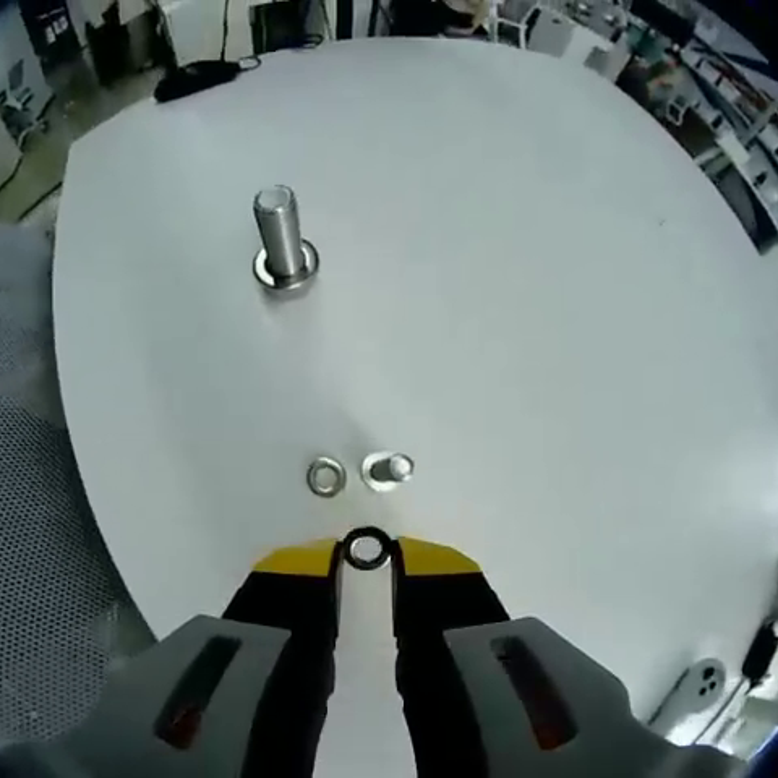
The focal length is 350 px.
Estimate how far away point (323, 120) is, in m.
0.236
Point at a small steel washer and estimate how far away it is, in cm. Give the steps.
Pixel: (321, 465)
Opposite edges: (308, 468), (344, 486)
Size in the image = sqrt((344 - 308)^2 + (486 - 468)^2) = 40 px
Real size ≈ 2.0 cm
Depth = focal length * real size / size in the image = 350 * 2.0 / 40 = 17.5 cm
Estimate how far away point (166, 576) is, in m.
0.145
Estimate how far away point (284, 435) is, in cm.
16.8
